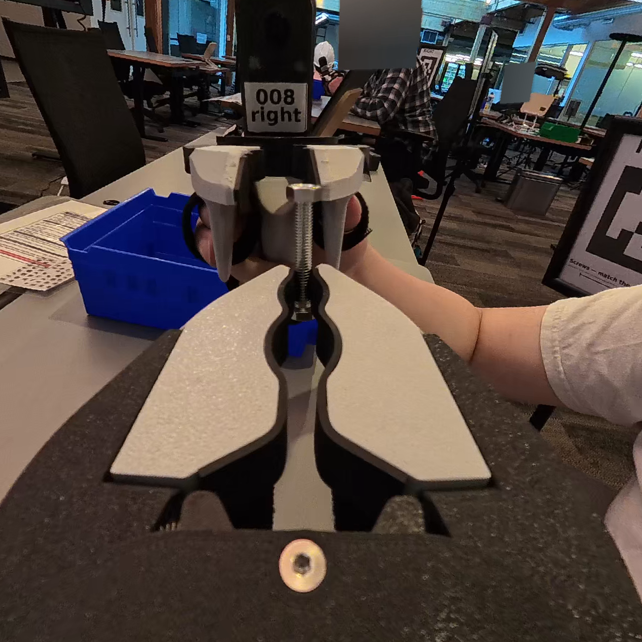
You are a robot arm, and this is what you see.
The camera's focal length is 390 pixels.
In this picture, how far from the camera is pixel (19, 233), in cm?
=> 57.9
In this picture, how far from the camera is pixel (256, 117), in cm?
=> 23.6
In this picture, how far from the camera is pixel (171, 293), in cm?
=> 42.1
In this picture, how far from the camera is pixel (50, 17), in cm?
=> 228.8
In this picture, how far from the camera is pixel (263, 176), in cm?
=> 19.9
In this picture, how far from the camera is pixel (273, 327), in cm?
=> 9.7
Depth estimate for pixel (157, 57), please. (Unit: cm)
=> 393.8
